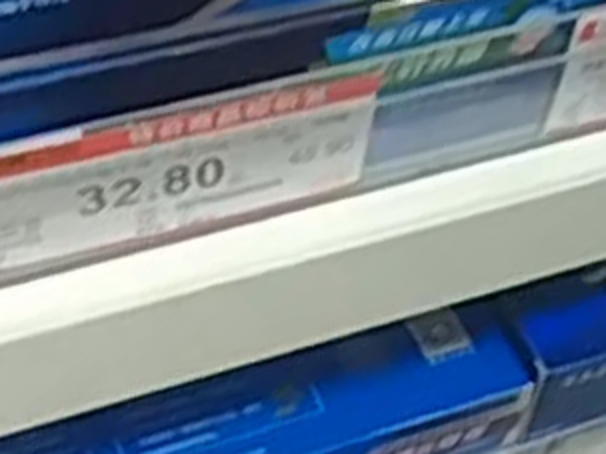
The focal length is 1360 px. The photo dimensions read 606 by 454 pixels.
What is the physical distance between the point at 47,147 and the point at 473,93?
100 millimetres

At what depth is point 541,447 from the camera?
1.619ft

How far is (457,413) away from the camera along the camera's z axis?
457 millimetres

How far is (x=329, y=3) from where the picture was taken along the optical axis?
0.27m

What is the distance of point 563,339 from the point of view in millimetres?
461

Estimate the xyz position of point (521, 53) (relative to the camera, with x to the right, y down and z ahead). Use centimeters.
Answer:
(4.9, -3.9, 30.2)

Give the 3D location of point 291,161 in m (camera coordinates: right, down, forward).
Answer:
(-0.003, -0.015, 0.298)

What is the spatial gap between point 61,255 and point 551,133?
0.397ft

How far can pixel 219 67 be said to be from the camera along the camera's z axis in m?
0.27

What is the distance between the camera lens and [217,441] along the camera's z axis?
0.43 meters

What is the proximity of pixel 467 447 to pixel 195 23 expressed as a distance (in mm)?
250

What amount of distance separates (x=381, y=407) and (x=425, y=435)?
19 millimetres

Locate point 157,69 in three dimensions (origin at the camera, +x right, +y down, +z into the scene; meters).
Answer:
(-0.029, -0.031, 0.265)

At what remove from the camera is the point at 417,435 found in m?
0.46

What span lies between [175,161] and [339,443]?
0.19 meters

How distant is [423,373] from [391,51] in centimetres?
19.3

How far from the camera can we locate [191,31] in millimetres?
263

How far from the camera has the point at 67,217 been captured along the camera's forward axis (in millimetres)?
283
